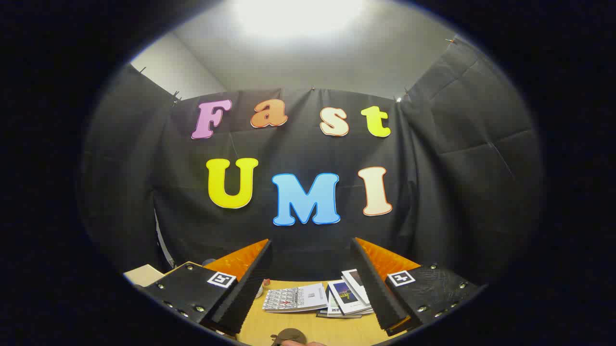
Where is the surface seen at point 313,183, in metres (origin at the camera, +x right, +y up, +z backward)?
(0.004, -0.024, -0.792)

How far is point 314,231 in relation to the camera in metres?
0.76

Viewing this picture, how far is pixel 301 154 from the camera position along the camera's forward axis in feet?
2.67

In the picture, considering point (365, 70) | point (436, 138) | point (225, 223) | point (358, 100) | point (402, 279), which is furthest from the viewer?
point (365, 70)

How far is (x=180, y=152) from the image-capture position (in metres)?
0.78

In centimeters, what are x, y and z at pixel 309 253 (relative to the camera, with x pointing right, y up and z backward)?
(-1.6, -43.8, -73.4)

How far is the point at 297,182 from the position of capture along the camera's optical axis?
79.1 cm

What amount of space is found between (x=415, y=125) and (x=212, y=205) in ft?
4.03

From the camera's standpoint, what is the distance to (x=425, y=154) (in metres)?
0.63

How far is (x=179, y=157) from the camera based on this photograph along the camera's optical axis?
2.537 feet

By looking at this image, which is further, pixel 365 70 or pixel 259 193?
pixel 365 70

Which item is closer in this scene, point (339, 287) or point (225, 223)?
point (339, 287)

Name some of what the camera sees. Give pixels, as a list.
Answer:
- table (308, 327)

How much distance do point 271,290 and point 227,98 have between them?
4.347ft

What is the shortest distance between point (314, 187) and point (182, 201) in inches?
32.91

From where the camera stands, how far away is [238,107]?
2.794ft

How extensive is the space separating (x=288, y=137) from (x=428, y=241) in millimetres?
943

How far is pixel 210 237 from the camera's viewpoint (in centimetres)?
71.0
